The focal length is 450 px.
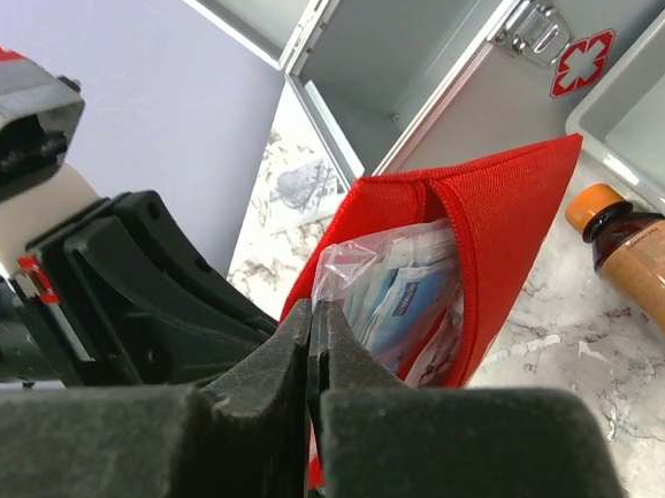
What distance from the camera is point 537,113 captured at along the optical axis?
25.8 centimetres

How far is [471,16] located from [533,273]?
8.48 inches

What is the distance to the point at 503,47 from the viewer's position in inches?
8.36

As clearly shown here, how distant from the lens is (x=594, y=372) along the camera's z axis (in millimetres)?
258

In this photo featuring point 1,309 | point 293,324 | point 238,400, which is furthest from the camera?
point 1,309

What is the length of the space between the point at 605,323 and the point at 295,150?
405 mm

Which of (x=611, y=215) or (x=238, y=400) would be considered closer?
(x=238, y=400)

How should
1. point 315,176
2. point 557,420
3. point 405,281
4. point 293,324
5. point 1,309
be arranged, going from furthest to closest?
1. point 315,176
2. point 1,309
3. point 405,281
4. point 293,324
5. point 557,420

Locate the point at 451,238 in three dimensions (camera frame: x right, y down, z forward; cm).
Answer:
(4.1, -0.4, 15.7)

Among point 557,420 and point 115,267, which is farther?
point 115,267

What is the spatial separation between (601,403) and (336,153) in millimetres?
216

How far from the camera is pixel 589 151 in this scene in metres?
0.246

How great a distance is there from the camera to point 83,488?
0.098 feet

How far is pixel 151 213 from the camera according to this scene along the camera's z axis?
20.0cm

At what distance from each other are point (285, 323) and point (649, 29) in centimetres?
24.5

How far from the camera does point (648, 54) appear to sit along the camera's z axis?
9.24 inches

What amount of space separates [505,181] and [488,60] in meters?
0.079

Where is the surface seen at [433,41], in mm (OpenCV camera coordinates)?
(84, -173, 377)

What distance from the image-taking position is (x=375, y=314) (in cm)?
14.9

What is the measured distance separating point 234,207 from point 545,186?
546mm

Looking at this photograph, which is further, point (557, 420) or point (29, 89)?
point (29, 89)

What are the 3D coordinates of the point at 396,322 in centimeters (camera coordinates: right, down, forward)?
(2.2, 2.5, 15.6)

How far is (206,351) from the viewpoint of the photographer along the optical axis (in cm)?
19.2
